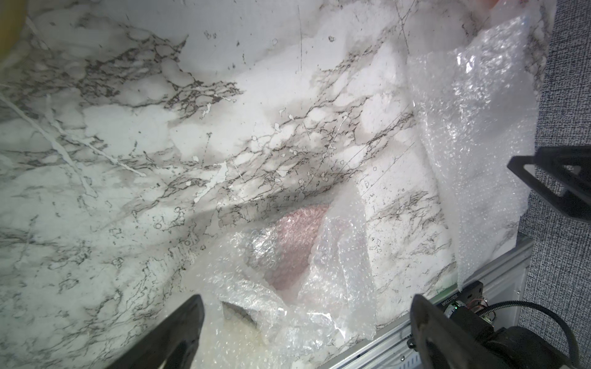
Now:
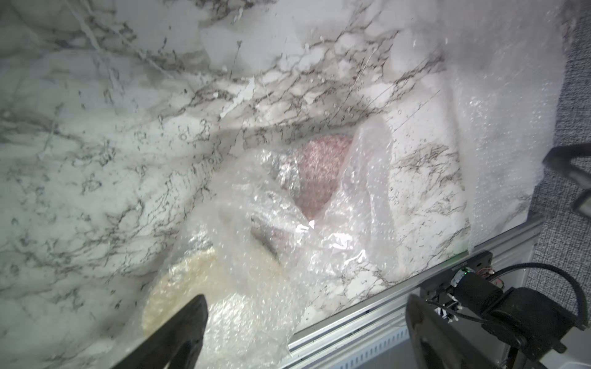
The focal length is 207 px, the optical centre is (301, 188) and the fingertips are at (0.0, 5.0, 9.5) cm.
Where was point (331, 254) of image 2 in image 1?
[307, 332]
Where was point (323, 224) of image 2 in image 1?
[297, 303]
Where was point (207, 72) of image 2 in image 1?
[179, 164]
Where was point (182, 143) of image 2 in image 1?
[157, 231]
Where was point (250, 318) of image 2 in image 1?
out of view
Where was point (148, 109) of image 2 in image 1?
[122, 206]
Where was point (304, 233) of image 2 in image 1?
[279, 311]
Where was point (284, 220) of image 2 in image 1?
[258, 303]
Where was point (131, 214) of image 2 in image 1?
[109, 304]
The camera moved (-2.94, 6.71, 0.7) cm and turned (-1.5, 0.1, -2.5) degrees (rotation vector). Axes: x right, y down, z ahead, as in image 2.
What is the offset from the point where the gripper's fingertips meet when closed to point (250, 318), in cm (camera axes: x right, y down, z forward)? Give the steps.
In image 1: out of view, so can't triangulate
Depth ≈ 20.5 cm
Right of the camera ≈ -5.1 cm
Down from the camera ≈ 12.1 cm
Offset = (right, down, depth) - fingertips = (-5.1, 12.1, 20.5) - (0.0, 5.0, 9.5) = (-5.1, 7.1, 11.0) cm
Between the fingers? no
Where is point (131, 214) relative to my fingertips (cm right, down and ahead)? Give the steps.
In image 1: (109, 304)
Lens distortion: small, but non-square pixels can throw off triangulation
Depth ≈ 19.2 cm
Right of the camera = (x - centre x) × depth / focal length = (131 - 301) × 19.2 / 207 = -15.8 cm
Down from the camera = (y - centre y) × depth / focal length = (214 - 188) × 19.2 / 207 = 2.4 cm
Offset = (right, down, depth) - fingertips = (-15.8, 2.4, 19.2) - (0.0, 5.0, 9.5) = (-15.8, -2.6, 9.7) cm
Between the fingers? no
